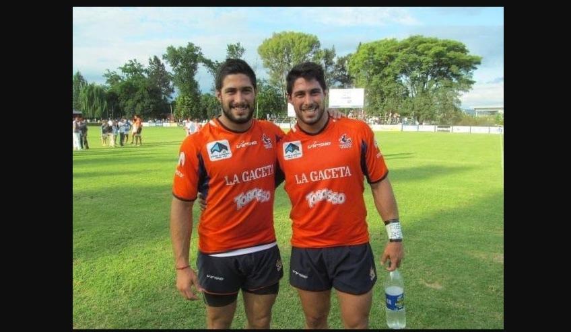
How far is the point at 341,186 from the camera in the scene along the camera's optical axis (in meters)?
3.13

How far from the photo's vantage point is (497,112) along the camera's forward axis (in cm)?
6475

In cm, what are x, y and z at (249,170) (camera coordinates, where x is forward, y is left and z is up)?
(316, 29, -3)

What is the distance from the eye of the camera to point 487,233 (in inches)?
268

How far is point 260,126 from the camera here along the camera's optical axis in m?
3.41

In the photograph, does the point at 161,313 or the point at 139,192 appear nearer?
the point at 161,313

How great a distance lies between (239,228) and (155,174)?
36.4ft

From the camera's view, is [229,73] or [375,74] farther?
[375,74]

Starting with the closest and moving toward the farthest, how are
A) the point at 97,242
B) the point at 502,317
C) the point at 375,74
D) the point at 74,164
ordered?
the point at 502,317, the point at 97,242, the point at 74,164, the point at 375,74

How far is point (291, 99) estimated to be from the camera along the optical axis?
10.7ft

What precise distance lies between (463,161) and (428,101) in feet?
154

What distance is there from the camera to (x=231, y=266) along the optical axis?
318cm

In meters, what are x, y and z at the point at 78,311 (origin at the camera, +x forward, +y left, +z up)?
(4.29, 2.24, -1.57)

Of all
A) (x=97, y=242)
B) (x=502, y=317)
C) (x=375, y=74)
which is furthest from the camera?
(x=375, y=74)

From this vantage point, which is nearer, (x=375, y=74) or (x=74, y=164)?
(x=74, y=164)

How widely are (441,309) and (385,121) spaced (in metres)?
64.2

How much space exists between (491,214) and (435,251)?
3051mm

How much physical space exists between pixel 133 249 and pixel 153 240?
1.50 ft

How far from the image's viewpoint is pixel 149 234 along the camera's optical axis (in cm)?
684

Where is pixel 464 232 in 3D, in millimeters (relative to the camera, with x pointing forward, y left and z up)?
(6840, -3093, -1155)

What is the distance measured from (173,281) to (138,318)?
2.95 feet

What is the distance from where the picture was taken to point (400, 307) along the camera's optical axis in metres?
3.36

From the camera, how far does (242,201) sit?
319 centimetres
